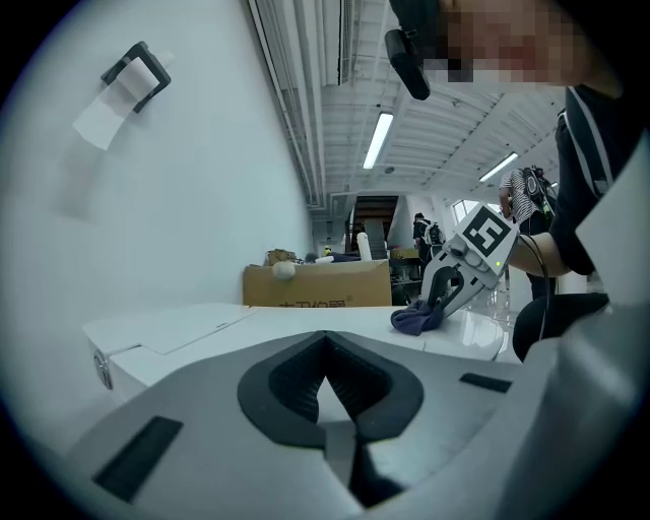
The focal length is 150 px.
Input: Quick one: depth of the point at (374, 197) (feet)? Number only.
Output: 12.6
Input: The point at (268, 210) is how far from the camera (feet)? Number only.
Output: 4.1
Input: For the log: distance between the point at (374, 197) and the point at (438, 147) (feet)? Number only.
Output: 6.4
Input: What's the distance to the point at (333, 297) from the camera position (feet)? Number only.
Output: 2.5
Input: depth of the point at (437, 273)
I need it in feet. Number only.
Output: 0.7
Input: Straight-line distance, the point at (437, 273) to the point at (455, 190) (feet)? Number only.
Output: 16.6
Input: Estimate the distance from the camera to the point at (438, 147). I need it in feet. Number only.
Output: 7.5
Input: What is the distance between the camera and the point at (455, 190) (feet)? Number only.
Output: 11.0
